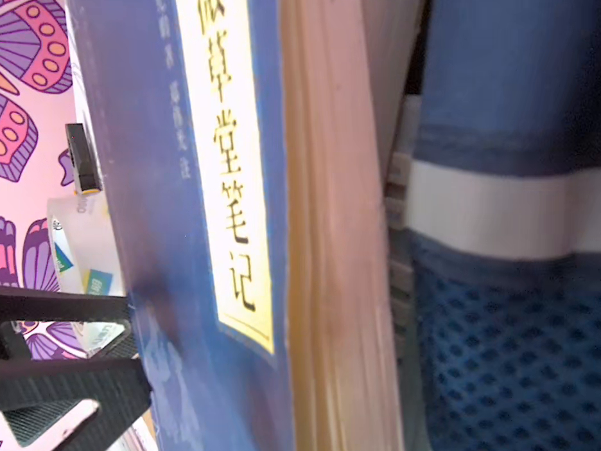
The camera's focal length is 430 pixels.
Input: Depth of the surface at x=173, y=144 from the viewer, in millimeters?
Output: 109 mm
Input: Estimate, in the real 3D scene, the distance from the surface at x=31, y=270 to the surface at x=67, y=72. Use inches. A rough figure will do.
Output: 8 in
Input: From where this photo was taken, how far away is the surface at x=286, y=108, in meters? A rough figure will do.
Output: 0.07 m
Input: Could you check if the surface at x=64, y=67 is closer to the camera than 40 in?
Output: yes
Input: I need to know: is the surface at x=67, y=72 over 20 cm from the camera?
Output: yes
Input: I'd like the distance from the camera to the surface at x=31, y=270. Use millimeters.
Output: 493 mm
